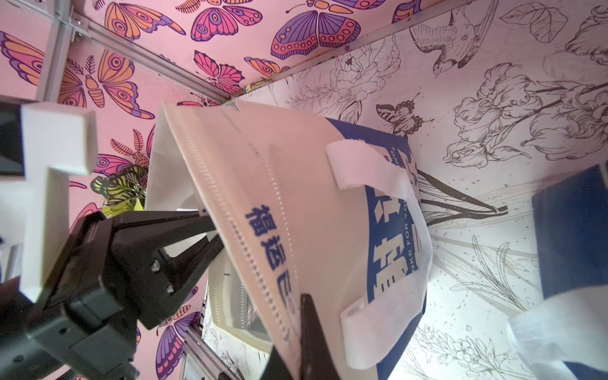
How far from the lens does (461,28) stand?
0.31m

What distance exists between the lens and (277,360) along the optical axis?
0.202ft

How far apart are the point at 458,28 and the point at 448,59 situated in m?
0.04

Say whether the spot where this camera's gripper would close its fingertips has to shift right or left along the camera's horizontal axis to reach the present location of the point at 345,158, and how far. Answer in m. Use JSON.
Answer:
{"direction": "right", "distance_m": 0.029}

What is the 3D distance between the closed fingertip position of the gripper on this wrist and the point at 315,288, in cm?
1.1

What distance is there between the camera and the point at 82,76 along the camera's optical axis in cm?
50.3

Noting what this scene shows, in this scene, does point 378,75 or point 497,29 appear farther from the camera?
point 378,75

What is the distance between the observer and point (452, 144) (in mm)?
300

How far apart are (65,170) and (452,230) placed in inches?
14.78

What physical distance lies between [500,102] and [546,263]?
0.18 meters

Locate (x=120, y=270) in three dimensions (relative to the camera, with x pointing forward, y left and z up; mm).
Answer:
(125, 104, -46)

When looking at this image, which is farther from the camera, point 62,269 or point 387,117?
point 387,117

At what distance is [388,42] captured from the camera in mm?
381

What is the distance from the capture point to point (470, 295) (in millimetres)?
267

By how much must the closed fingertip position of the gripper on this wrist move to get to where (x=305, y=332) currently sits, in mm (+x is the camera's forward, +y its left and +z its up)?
(-24, -2, 5)

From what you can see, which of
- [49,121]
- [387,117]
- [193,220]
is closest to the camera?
[49,121]

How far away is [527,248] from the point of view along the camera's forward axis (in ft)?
0.79

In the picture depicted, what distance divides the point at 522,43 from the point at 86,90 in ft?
2.71

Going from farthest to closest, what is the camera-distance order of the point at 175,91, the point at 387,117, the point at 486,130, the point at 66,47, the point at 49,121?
1. the point at 175,91
2. the point at 66,47
3. the point at 387,117
4. the point at 486,130
5. the point at 49,121

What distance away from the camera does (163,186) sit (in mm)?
288

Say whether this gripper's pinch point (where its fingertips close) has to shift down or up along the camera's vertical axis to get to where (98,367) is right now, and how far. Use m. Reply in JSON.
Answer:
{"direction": "down", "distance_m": 0.034}

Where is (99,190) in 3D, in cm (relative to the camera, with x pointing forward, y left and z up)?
(48.3, 45.2, -0.8)

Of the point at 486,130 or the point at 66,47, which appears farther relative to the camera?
the point at 66,47

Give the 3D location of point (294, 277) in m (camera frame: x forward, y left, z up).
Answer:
(0.087, 0.002, -0.034)

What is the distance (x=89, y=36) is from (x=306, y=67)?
0.51 m

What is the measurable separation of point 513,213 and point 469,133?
0.349ft

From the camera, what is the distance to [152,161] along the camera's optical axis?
28.4 cm
